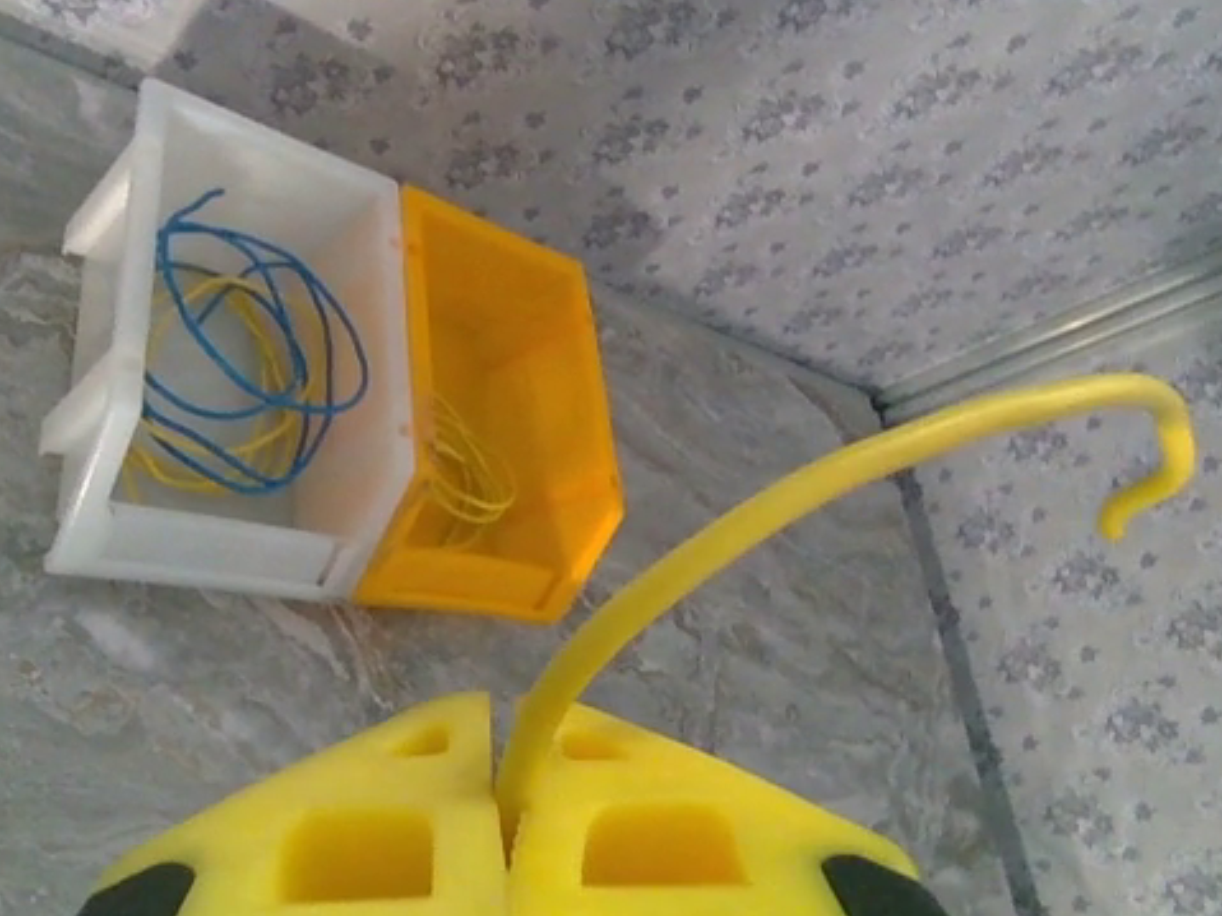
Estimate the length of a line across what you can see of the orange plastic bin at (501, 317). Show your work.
Physical size: about 18.1 cm
Edges: (483, 613), (524, 240)
Size in the image = sqrt((524 - 483)^2 + (613 - 240)^2) = 375 px
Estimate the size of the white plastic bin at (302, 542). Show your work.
Physical size: about 18.4 cm
Edges: (213, 584), (261, 125)
Size in the image = sqrt((261 - 213)^2 + (584 - 125)^2) = 462 px
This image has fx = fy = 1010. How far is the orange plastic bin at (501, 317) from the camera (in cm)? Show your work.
Distance from the camera = focal length * physical size / size in the image = 1010 * 18.1 / 375 = 48.7 cm
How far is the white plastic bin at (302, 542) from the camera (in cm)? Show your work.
Distance from the camera = focal length * physical size / size in the image = 1010 * 18.4 / 462 = 40.2 cm
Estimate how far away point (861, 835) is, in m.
0.066
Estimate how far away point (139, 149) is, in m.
0.369
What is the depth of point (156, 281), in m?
0.429
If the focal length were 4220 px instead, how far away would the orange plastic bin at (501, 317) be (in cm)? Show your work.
Distance from the camera = focal length * physical size / size in the image = 4220 * 18.1 / 375 = 203.7 cm
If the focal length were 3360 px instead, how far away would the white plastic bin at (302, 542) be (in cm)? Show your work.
Distance from the camera = focal length * physical size / size in the image = 3360 * 18.4 / 462 = 133.8 cm
